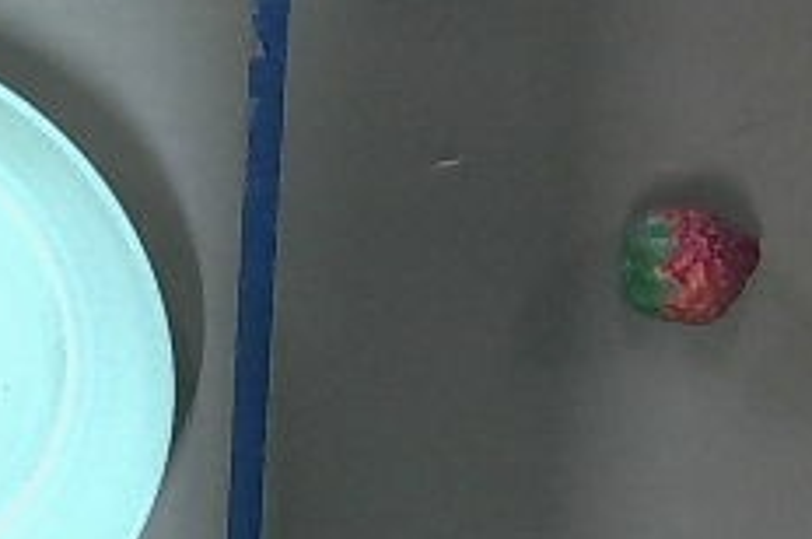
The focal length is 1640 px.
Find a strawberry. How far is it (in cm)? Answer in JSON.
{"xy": [687, 260], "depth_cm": 42.4}
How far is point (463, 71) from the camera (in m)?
0.44
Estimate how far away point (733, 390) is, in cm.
46.4
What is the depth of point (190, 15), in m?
0.43
